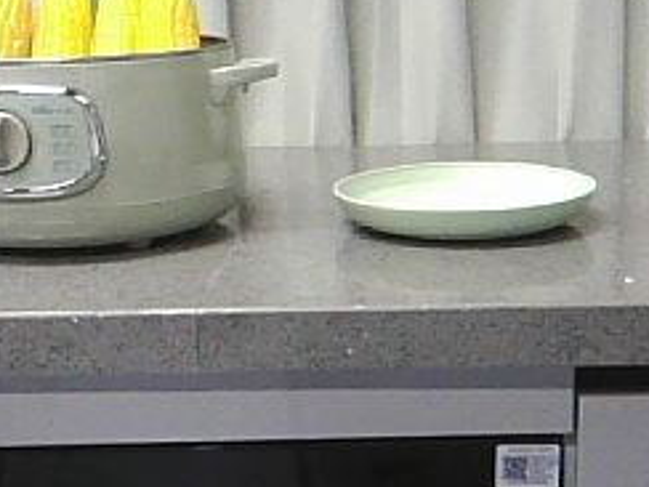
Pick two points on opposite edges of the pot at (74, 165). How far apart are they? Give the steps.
Physical size ~ 12.3 cm
Endpoints: (72, 59), (76, 246)
Size in pixels = sqrt((76 - 72)**2 + (246 - 59)**2) = 187 px
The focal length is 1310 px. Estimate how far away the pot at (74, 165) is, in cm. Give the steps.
Depth = focal length * physical size / size in pixels = 1310 * 12.3 / 187 = 86.2 cm
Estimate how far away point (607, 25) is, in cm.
134.6
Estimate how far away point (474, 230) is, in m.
0.905
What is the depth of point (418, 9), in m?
1.348
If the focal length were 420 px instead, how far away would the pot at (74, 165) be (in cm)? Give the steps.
Depth = focal length * physical size / size in pixels = 420 * 12.3 / 187 = 27.6 cm
